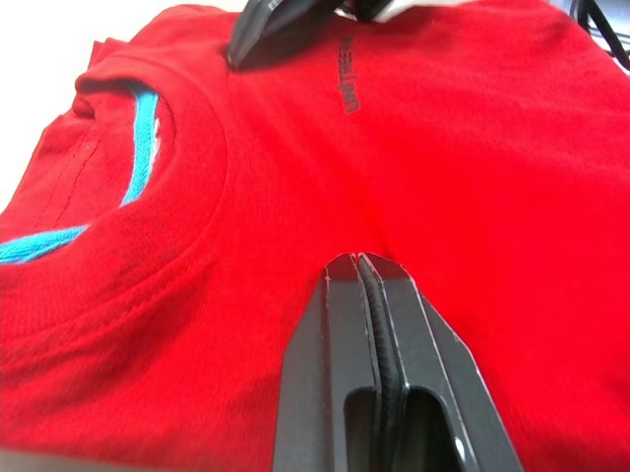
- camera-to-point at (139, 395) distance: 7.9 cm
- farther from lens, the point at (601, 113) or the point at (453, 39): the point at (453, 39)
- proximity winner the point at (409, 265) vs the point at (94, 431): the point at (94, 431)
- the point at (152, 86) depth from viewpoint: 13.9 cm
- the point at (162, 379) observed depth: 8.2 cm
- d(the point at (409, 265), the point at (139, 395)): 6.9 cm
